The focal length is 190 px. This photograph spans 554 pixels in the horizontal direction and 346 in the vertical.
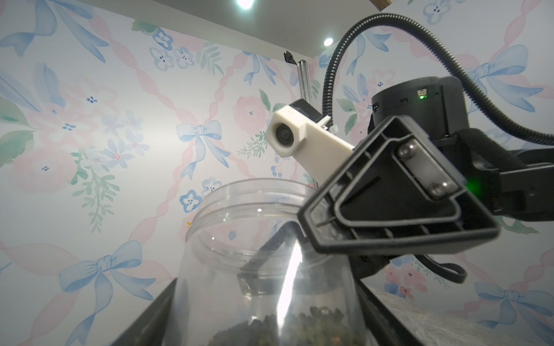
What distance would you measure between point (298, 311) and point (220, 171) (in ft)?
1.993

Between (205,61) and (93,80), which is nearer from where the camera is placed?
(93,80)

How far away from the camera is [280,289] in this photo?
0.215 feet

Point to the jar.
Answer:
(239, 270)

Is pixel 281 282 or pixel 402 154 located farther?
pixel 402 154

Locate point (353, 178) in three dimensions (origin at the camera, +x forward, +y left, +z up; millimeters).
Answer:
(79, -33, -1)

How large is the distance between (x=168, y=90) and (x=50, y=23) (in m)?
0.236

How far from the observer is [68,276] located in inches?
15.55

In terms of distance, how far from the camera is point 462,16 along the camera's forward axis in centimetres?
51.2

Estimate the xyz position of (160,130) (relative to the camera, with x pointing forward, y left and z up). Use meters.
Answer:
(0.533, 0.309, 0.119)

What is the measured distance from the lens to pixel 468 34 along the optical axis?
1.669 feet

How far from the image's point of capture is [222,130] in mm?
652

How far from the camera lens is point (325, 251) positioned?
0.062 meters

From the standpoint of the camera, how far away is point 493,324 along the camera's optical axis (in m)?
0.560

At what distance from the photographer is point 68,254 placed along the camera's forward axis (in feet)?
1.304

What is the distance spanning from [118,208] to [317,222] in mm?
551

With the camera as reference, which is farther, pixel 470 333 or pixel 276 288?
pixel 470 333
